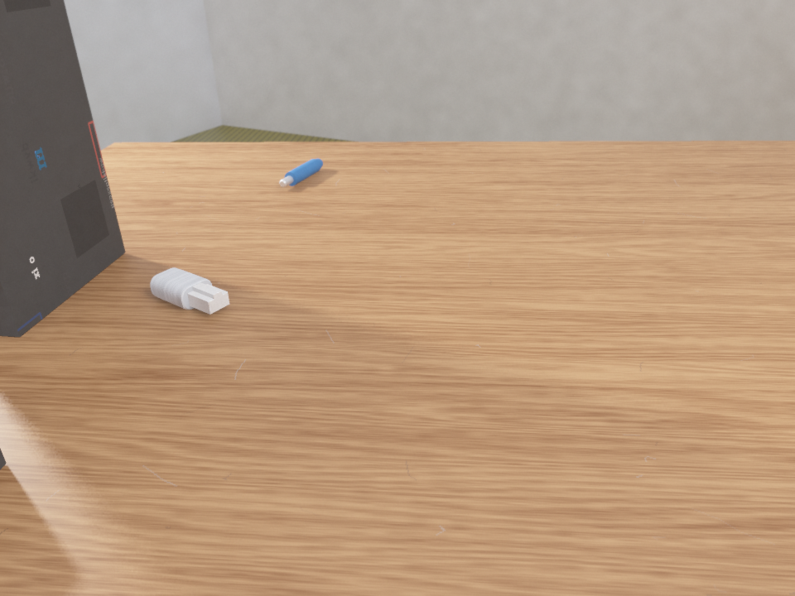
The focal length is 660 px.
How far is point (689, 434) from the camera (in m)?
0.223
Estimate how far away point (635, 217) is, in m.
0.397
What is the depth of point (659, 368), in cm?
25.8
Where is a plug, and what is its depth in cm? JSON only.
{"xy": [188, 290], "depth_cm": 30.5}
